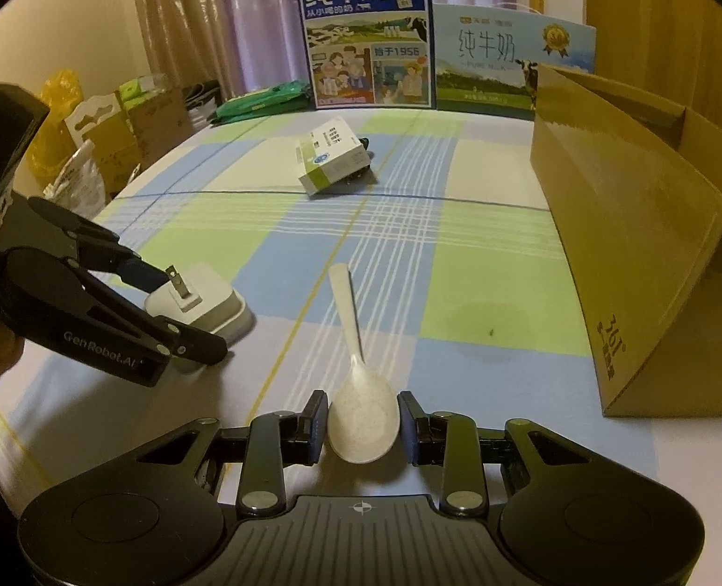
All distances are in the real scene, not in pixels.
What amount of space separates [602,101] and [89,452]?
1.253ft

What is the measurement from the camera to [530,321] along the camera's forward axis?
0.202 metres

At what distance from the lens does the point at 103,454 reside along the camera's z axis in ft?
0.504

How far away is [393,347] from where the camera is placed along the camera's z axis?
199 mm

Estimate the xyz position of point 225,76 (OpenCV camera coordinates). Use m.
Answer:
(-0.645, -1.052, 1.362)

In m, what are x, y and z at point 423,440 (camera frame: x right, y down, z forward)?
(0.018, 0.042, 0.094)

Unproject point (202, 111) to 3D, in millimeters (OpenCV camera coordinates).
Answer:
(-706, -827, 1309)

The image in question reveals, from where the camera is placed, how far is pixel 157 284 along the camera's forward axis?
0.716 feet

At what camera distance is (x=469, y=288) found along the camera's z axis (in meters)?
0.229

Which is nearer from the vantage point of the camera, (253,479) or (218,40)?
(253,479)

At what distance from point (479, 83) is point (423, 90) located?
0.321ft

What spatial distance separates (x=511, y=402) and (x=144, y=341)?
176 mm

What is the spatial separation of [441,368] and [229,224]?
247 mm

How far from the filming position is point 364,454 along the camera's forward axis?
0.115m

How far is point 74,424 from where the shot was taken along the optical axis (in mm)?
168

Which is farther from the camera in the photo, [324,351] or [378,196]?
[378,196]

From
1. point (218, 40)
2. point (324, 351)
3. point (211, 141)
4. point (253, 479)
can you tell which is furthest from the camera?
point (218, 40)

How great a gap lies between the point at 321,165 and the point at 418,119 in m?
0.269

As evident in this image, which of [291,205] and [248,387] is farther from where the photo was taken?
[291,205]

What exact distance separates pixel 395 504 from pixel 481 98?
0.613 metres

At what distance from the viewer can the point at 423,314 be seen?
8.48 inches

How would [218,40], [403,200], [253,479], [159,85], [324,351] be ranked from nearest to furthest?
[253,479], [324,351], [403,200], [159,85], [218,40]

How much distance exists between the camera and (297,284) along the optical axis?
24.8 centimetres
